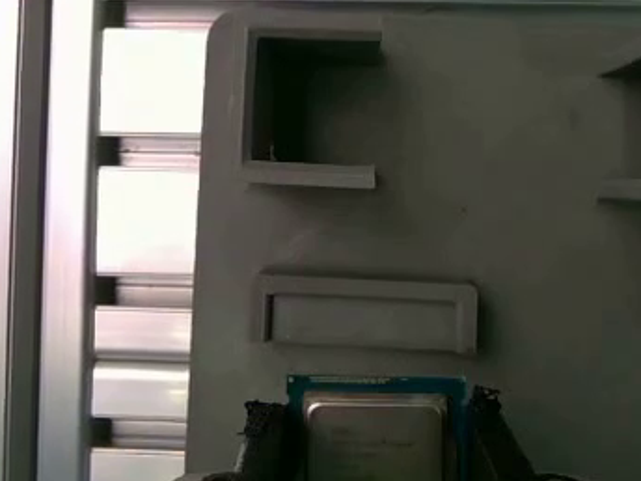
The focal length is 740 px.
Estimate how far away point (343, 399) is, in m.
0.148
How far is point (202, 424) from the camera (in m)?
0.203
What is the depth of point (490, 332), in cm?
20.1
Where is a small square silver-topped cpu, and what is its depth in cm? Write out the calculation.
Location: (373, 446)
Endpoints: (307, 470), (444, 473)
Size in pixels = √((444 - 307)² + (473 - 470)²) = 137 px
Real size ≈ 2.7 cm
Depth = focal length · real size / size in pixels = 740 · 2.7 / 137 = 14.6 cm
